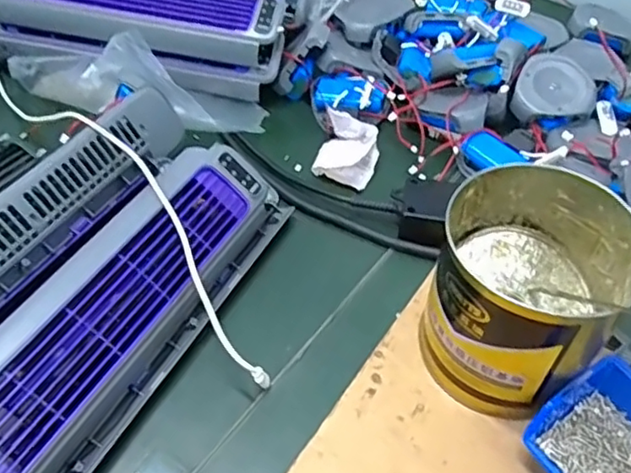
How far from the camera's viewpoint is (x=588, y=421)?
39.6 cm

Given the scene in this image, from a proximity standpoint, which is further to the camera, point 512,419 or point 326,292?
point 326,292

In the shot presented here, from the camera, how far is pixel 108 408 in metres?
0.400

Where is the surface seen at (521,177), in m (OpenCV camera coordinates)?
(0.139, -0.040, 0.408)

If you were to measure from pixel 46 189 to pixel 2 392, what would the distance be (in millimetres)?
159

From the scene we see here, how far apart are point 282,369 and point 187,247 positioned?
10.9 cm

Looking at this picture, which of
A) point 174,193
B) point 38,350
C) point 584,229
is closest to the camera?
point 38,350

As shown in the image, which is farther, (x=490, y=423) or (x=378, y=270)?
(x=378, y=270)

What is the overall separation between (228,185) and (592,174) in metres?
0.314

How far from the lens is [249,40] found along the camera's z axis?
1.885 ft

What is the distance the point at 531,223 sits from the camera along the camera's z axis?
0.435 metres

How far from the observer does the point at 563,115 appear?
567 mm

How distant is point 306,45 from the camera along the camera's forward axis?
596mm

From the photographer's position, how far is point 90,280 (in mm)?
403

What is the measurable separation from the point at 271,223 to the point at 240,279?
0.188ft

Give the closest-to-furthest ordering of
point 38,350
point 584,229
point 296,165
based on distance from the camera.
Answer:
1. point 38,350
2. point 584,229
3. point 296,165

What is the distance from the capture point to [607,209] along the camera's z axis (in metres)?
0.386

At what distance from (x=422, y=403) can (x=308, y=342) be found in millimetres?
93

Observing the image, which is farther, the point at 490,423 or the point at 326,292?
the point at 326,292

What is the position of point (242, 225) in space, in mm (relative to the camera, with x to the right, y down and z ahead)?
(-56, -8, 473)

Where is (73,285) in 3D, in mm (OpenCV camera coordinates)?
(-153, 31, 399)

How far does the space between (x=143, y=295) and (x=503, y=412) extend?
0.830 feet

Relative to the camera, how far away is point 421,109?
0.583 meters
